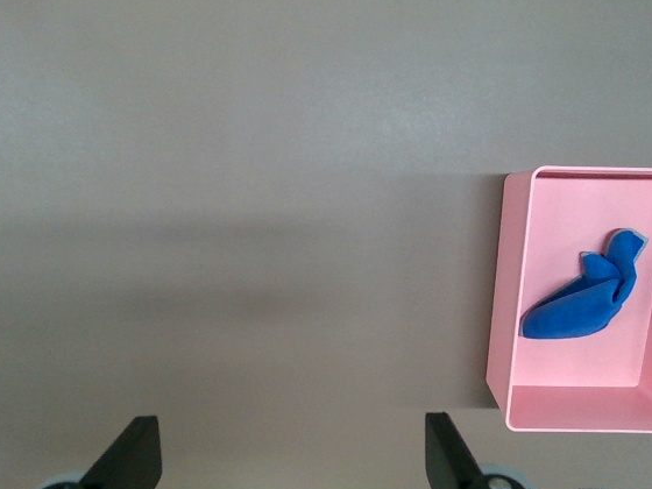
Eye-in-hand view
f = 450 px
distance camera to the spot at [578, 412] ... 23 inches
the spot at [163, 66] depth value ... 23 inches
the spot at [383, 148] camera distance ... 23 inches
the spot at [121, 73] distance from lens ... 23 inches
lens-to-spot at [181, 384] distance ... 26 inches
